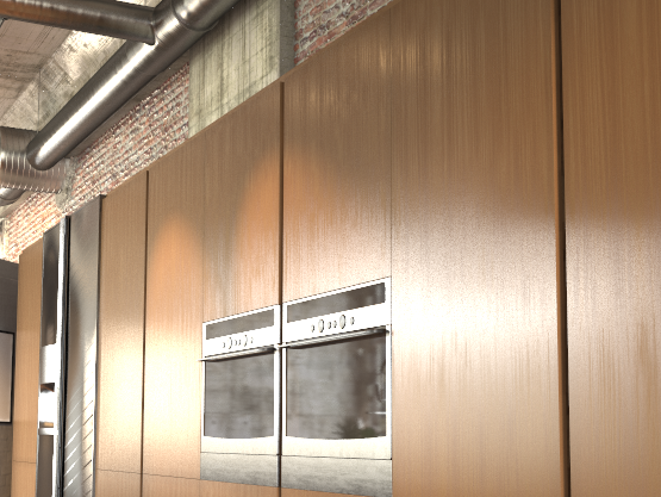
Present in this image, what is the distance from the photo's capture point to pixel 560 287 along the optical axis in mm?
3105

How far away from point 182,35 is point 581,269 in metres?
4.97

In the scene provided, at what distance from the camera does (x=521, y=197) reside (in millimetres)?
3277

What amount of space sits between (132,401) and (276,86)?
2.33 metres

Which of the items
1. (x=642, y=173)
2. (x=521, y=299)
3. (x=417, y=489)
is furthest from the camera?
(x=417, y=489)

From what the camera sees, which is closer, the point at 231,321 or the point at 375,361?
the point at 375,361

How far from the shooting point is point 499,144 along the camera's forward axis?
3.39 m

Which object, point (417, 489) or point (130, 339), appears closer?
point (417, 489)

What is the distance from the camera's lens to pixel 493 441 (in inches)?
129

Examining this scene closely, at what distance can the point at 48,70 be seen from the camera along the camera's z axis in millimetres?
11045

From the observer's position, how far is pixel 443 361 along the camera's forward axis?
353cm

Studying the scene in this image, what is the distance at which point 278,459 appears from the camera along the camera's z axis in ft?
14.8

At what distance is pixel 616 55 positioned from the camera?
9.82 feet

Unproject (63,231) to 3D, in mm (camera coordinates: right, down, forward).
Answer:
(-1988, -128, 7772)

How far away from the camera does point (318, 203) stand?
439cm

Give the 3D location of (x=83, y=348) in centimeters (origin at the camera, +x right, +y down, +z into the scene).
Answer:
(-169, 68, 713)

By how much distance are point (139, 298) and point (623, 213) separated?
12.7 feet

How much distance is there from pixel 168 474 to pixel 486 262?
2854 mm

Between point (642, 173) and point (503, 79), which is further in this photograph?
point (503, 79)

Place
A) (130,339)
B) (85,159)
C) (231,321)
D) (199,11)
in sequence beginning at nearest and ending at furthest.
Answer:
(231,321) < (130,339) < (199,11) < (85,159)

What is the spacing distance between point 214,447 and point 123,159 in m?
5.12

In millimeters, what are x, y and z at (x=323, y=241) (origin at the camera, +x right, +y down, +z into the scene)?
(-31, -27, 4328)

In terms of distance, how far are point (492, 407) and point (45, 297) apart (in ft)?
18.3
